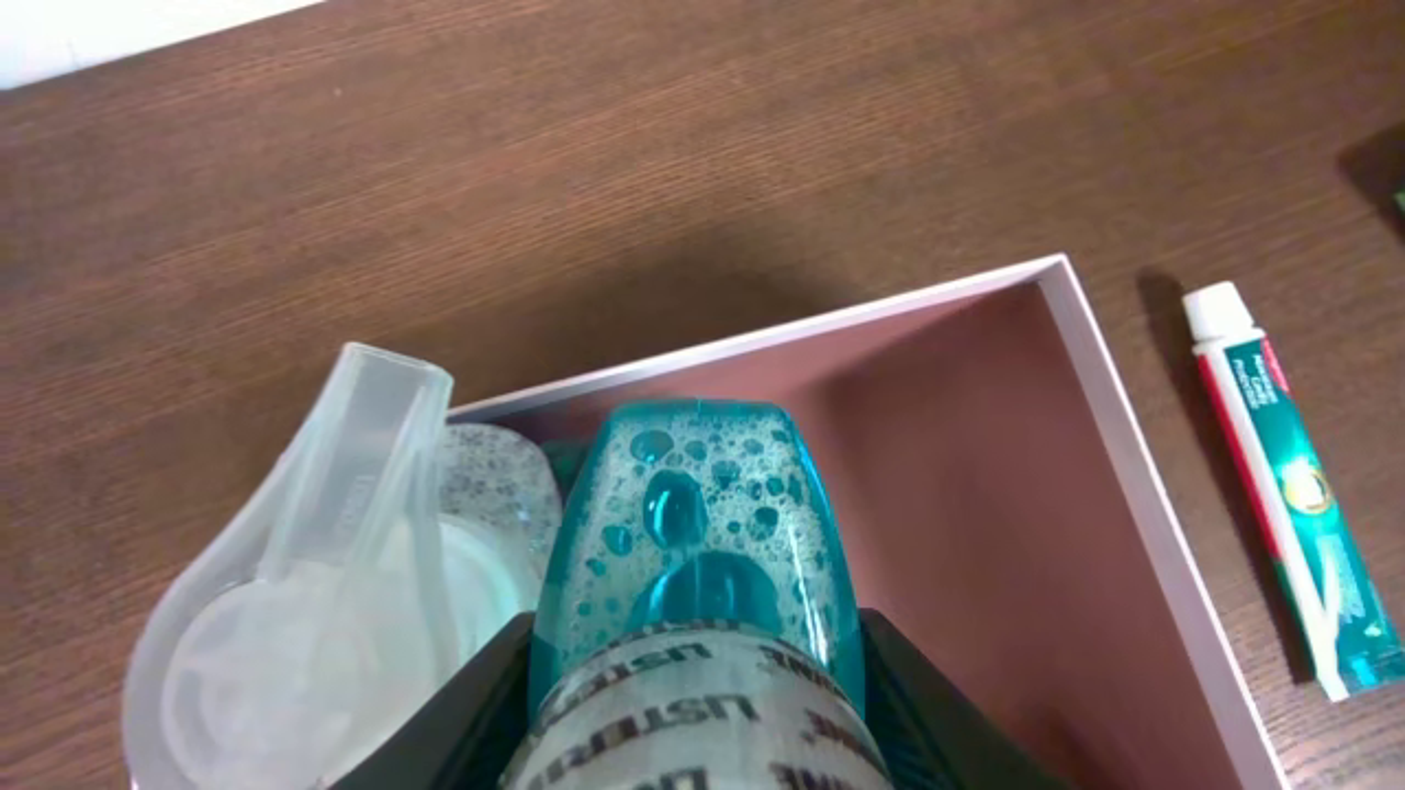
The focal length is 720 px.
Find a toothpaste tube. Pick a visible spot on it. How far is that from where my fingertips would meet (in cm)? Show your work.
Where the fingertips would meet: pixel (697, 649), depth: about 9.5 cm
Toothpaste tube: pixel (1353, 644), depth: about 23.7 cm
Forward = object depth - fingertip depth = 23.7 - 9.5 = 14.2 cm
Right of the fingertips: about 21.9 cm
Down from the fingertips: about 4.9 cm
Distance = sqrt(forward^2 + right^2 + down^2) = sqrt(14.2^2 + 21.9^2 + 4.9^2) = 26.6 cm
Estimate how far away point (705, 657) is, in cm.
7.0
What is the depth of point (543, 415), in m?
0.175
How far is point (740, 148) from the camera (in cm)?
28.2
